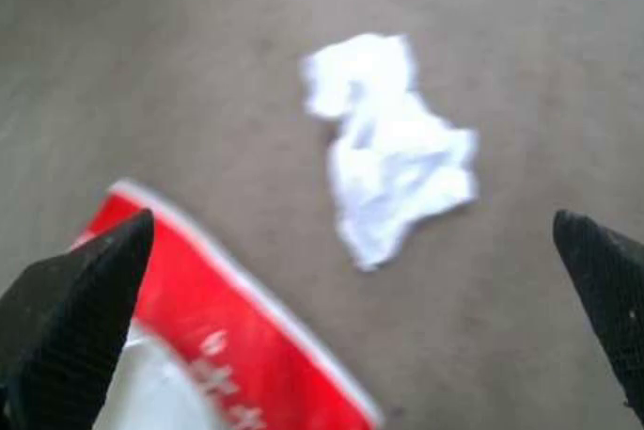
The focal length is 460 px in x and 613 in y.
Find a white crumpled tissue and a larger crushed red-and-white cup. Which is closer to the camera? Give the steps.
White crumpled tissue: pixel (386, 146), depth: about 27.7 cm
Larger crushed red-and-white cup: pixel (237, 378), depth: about 24.1 cm
Comparison: 24.1 < 27.7
Closer to the camera: larger crushed red-and-white cup
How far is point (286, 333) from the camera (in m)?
0.248
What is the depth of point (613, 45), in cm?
32.7
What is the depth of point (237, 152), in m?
0.274
